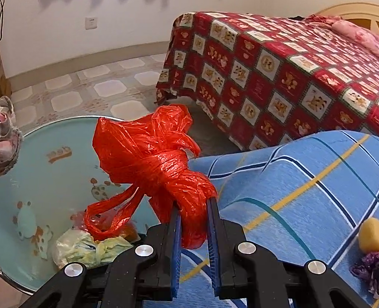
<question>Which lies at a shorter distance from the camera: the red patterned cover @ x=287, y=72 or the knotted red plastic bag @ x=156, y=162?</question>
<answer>The knotted red plastic bag</answer>
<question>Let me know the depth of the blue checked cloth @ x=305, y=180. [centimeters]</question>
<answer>23 cm</answer>
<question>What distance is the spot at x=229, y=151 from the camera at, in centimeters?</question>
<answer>112 cm</answer>
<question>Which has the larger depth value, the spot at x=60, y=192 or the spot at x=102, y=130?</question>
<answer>The spot at x=60, y=192</answer>
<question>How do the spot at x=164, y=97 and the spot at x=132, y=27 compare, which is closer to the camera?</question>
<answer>The spot at x=164, y=97</answer>
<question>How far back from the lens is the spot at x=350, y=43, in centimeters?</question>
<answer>133 cm</answer>
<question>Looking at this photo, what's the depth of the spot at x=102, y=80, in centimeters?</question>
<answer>145 cm</answer>
